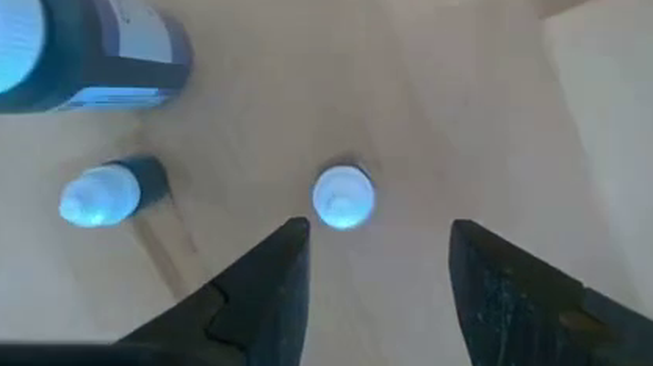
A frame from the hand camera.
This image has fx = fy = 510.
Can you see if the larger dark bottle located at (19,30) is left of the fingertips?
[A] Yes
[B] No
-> A
